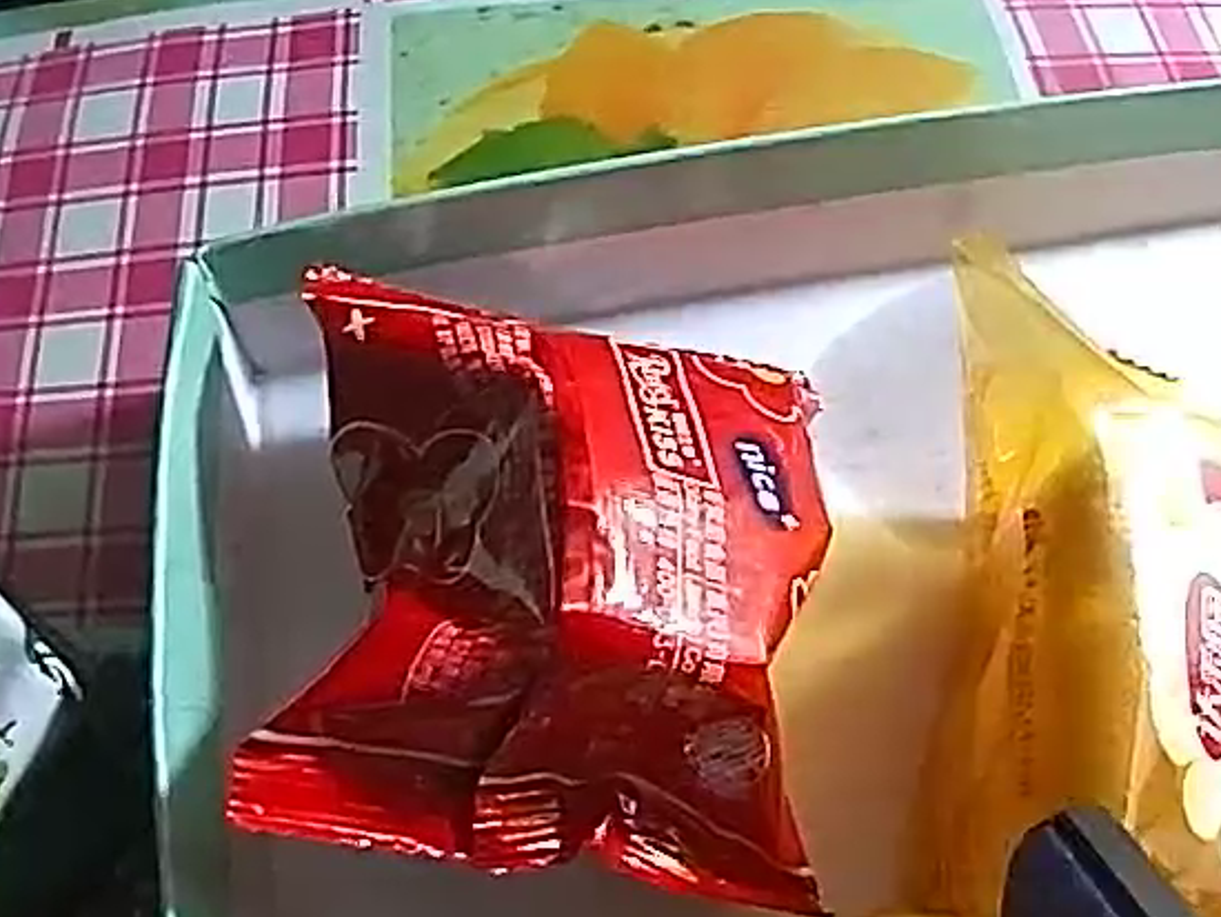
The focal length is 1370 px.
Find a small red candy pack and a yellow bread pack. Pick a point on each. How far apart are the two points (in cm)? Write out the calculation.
Small red candy pack: at (593, 531), depth ≈ 14.3 cm
Yellow bread pack: at (1135, 671), depth ≈ 12.4 cm
Gap in the image plane ≈ 5.7 cm
Depth gap = 14.3 - 12.4 = 1.9 cm
Straight-line distance = √(gap in the image plane² + depth gap²) = √(5.7² + 1.9²) = 6.0 cm
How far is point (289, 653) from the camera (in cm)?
18.7
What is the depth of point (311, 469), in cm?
20.3
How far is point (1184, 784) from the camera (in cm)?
11.9
